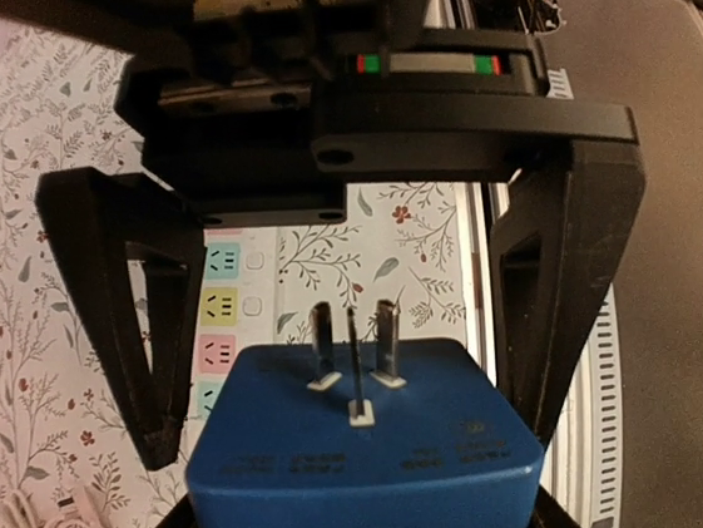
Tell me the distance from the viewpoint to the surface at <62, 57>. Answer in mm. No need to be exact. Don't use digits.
Four hundred eighty-seven millimetres.
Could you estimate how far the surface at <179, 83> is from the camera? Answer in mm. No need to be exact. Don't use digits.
Eighty-five millimetres.
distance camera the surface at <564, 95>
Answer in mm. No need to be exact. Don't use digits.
Four hundred sixty-seven millimetres.
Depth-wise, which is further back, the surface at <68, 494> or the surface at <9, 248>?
The surface at <9, 248>.
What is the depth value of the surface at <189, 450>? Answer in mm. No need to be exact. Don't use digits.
Three hundred thirty-one millimetres.
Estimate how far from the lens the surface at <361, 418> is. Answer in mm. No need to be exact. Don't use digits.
Seventy-three millimetres.
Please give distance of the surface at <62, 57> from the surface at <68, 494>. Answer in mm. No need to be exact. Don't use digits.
Five hundred eighty-three millimetres.
